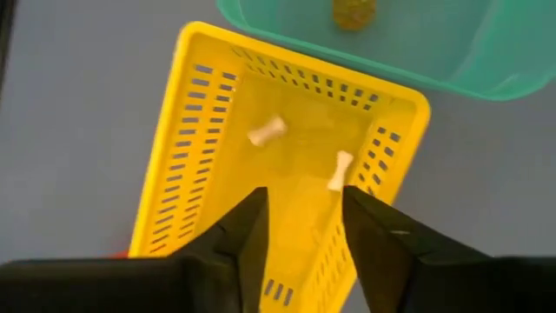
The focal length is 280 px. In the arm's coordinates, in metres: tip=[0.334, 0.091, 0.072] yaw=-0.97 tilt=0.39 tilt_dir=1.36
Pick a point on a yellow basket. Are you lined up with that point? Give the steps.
Yellow basket: pixel (241, 82)
Where the gripper would land: (324, 176)
Offset right in the picture ≈ -0.052 m
Offset up in the picture ≈ 0.060 m
Picture right, in the arm's axes = (cos(yaw), sin(yaw)) = (cos(-0.97), sin(-0.97)) = (0.565, -0.825)
Picture up, in the arm's axes = (-sin(yaw), cos(yaw)) = (0.825, 0.565)
Move = offset right × picture right + offset up × picture up = -0.052 × (0.565, -0.825) + 0.060 × (0.825, 0.565) = (0.020, 0.077) m
New position = tip + move = (0.334, 0.091) + (0.020, 0.077) = (0.354, 0.168) m
Distance to move = √(0.020² + 0.077²) = 0.080 m
Lined up (within 0.02 m)? 0.080 ≥ 0.02, so no
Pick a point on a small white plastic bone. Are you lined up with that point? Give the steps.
Small white plastic bone: pixel (344, 159)
Where the gripper would land: (324, 176)
Offset right in the picture ≈ 0.013 m
Offset up in the picture ≈ 0.012 m
Picture right, in the arm's axes = (cos(yaw), sin(yaw)) = (cos(-0.97), sin(-0.97)) = (0.565, -0.825)
Picture up, in the arm's axes = (-sin(yaw), cos(yaw)) = (0.825, 0.565)
Move = offset right × picture right + offset up × picture up = 0.013 × (0.565, -0.825) + 0.012 × (0.825, 0.565) = (0.017, -0.004) m
New position = tip + move = (0.334, 0.091) + (0.017, -0.004) = (0.351, 0.087) m
Distance to move = √(0.017² + (-0.004)²) = 0.017 m
Lined up (within 0.02 m)? 0.017 < 0.02, so yes
